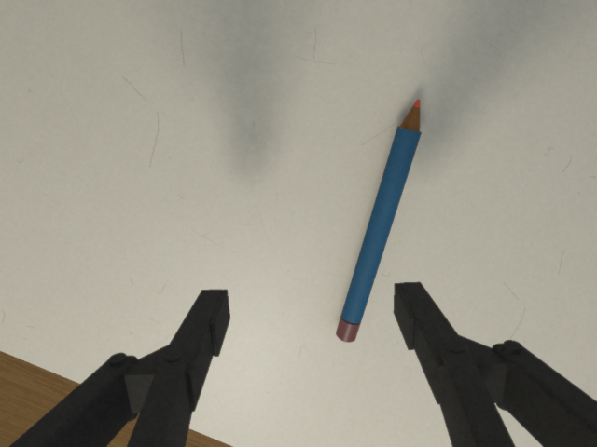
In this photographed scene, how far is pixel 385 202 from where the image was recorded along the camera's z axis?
0.189 metres

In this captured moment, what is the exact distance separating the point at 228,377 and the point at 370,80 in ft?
0.556

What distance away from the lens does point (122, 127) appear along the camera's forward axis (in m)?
0.188

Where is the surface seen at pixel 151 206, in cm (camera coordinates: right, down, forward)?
(-6.9, -0.8, 20.0)

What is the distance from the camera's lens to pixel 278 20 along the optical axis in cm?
17.4

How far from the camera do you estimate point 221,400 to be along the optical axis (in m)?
0.238

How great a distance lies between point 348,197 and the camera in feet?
0.652

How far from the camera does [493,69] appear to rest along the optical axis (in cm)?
18.0

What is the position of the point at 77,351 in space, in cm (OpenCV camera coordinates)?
(-11.8, 6.9, 22.7)

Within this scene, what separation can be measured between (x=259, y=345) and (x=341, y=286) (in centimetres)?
5.5

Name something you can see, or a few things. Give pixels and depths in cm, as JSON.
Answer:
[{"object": "pen", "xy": [380, 223], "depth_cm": 19.2}]

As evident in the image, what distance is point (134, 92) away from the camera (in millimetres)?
183

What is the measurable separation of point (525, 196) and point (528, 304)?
5.9 cm

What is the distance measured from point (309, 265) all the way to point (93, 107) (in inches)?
4.78

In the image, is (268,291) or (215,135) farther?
(268,291)

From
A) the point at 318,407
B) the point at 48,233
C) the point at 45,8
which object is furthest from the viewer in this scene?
the point at 318,407

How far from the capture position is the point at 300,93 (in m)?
0.183

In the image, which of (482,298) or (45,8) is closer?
(45,8)
